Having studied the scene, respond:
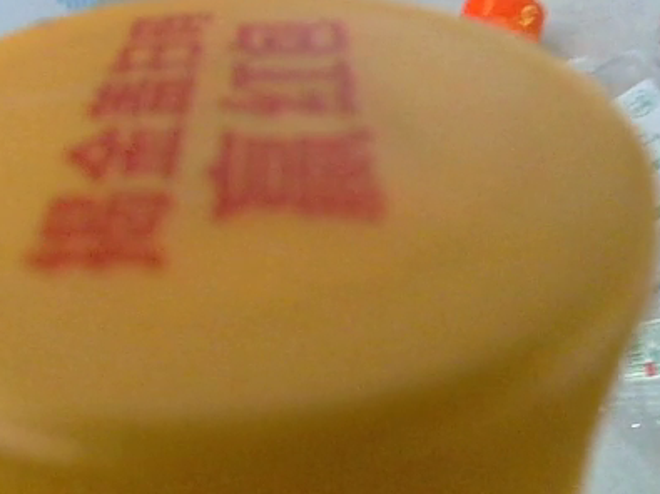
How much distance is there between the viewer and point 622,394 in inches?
11.97

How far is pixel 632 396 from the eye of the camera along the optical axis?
0.982ft

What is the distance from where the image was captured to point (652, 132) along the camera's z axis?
36.1 cm

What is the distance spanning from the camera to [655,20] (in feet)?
1.49

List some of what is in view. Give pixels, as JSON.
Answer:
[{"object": "orange cap", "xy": [241, 274]}]

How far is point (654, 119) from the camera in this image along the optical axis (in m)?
0.36

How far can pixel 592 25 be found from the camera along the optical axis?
1.587 feet

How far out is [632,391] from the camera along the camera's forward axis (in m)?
0.30

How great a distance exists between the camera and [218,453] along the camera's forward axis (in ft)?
0.13
